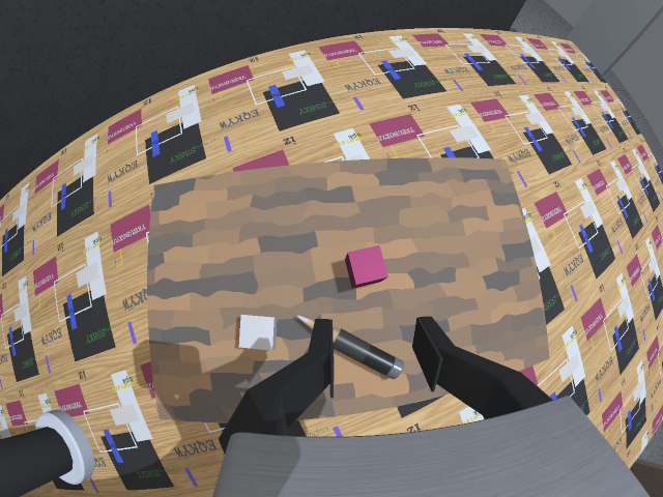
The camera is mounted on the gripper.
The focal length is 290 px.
Input: the depth at the marker at (363, 351)?
Output: approximately 217 millimetres
Input: What is the distance between the camera and the spot at (208, 216)?
Output: approximately 257 millimetres
Input: How far is the block at (258, 332) from me, looking through this camera?
Output: approximately 217 millimetres
Input: Tell me the distance between the marker at (363, 351) and the cube at (366, 266).
Output: approximately 67 millimetres
Input: Is the cube at (366, 266) farther from the camera than the spot at (45, 127), or is it the other way around?
Output: the spot at (45, 127)
